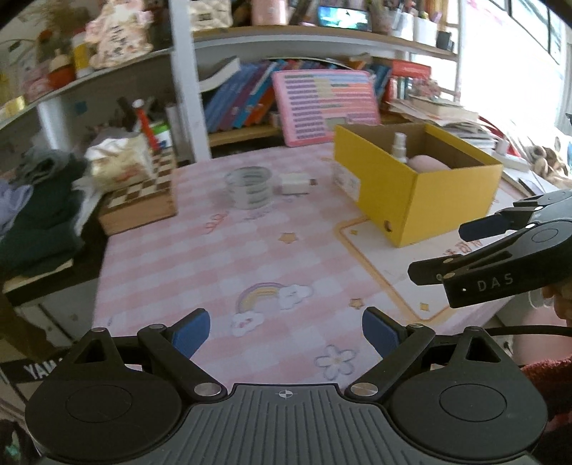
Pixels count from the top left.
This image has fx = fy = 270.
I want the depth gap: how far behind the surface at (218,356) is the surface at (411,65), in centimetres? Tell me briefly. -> 50 centimeters behind.
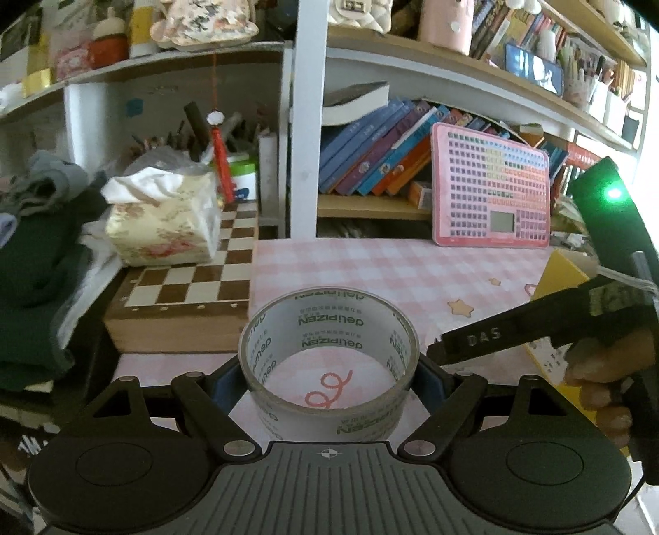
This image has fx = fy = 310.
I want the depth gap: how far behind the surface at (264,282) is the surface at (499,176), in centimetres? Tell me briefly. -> 12 centimeters behind.
